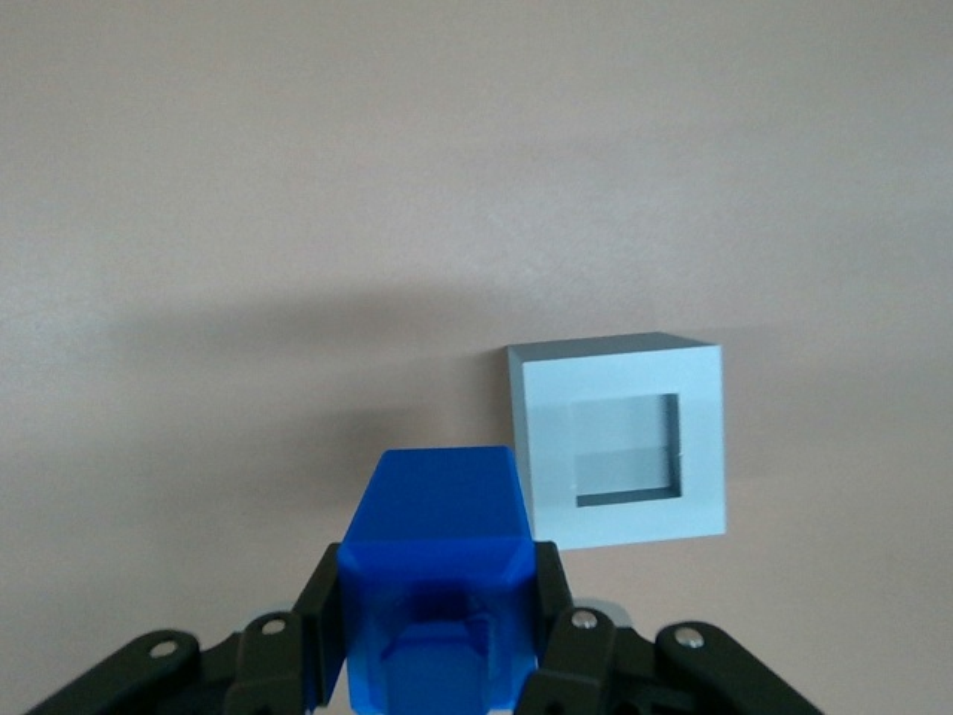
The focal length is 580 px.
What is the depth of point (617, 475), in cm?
27.6
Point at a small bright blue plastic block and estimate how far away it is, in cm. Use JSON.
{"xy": [438, 551], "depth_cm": 13.2}
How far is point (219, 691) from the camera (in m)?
0.081
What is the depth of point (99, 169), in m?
0.312
